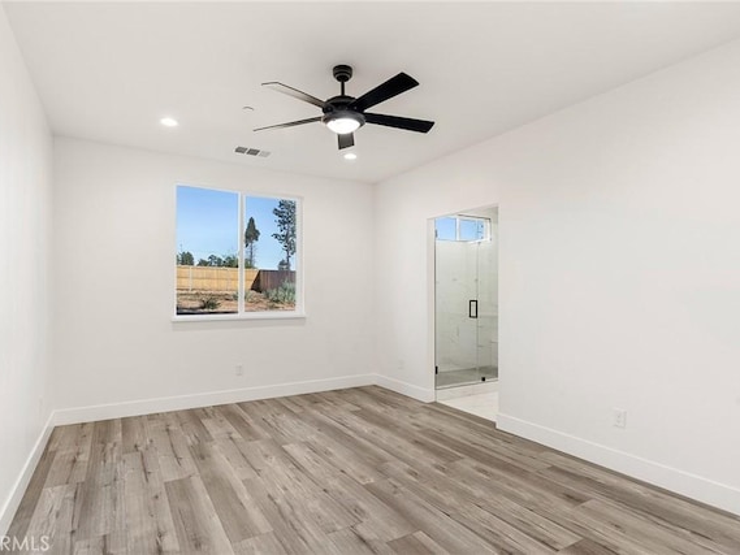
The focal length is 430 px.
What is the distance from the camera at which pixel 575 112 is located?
3528 millimetres

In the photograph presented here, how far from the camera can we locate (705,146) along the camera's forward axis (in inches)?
110

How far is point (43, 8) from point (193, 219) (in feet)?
9.36

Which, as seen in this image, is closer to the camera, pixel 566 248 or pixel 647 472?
pixel 647 472

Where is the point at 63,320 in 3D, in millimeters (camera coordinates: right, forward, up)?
(-3005, 4131, -420)

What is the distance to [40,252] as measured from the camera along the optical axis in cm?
344

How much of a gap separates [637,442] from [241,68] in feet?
12.4

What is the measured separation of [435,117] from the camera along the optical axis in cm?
375

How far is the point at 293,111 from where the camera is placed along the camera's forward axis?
3550mm

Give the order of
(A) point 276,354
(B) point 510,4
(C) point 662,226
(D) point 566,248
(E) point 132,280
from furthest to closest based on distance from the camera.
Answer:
(A) point 276,354 > (E) point 132,280 > (D) point 566,248 > (C) point 662,226 > (B) point 510,4

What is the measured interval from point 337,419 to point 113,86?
3482 mm

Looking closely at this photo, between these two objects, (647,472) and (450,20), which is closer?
(450,20)

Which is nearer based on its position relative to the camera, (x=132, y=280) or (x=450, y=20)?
(x=450, y=20)

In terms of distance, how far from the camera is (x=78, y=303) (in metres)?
4.21

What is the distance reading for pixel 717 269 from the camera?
2.74m

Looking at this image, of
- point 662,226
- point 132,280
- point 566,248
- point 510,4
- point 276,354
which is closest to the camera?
point 510,4

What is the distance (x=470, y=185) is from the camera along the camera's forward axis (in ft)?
14.9

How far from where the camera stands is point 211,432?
3.94 metres

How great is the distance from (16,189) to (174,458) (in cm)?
220

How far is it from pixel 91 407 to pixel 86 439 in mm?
620

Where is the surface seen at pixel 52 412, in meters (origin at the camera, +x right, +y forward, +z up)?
(-2.99, 3.98, -1.28)

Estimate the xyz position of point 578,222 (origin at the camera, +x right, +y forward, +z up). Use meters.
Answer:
(1.67, 3.52, 0.44)

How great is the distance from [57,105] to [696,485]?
17.6 ft
